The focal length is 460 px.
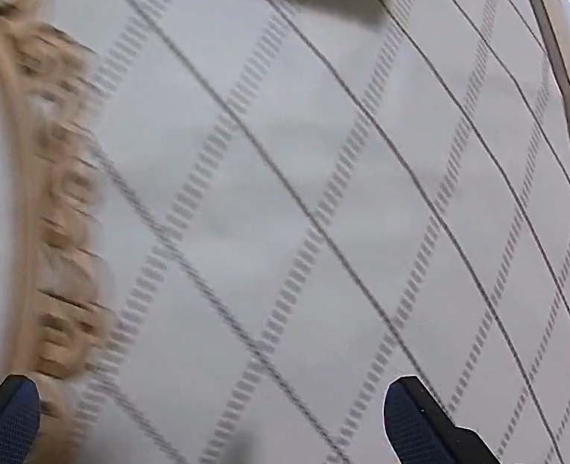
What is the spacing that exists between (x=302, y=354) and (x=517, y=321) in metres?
0.140

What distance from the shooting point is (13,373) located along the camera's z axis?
0.162 m

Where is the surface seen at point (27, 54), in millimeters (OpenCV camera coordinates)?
(-113, -83, 173)

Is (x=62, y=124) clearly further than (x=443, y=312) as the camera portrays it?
No

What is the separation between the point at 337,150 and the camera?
0.216 metres

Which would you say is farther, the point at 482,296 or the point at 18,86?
the point at 482,296

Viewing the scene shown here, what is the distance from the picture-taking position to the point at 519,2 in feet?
0.910

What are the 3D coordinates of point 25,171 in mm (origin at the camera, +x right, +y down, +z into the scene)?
(-108, -27, 171)

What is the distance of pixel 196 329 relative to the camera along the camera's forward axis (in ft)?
0.619

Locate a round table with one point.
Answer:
[290,195]

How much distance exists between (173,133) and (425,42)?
0.507 ft

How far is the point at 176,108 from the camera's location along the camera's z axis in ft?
0.635

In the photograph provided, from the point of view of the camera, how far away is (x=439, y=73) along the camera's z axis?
0.241m

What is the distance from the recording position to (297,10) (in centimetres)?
21.7

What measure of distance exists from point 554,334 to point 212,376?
221mm

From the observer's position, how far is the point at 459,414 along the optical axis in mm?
230

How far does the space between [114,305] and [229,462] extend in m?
0.088

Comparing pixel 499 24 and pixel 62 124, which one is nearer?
pixel 62 124
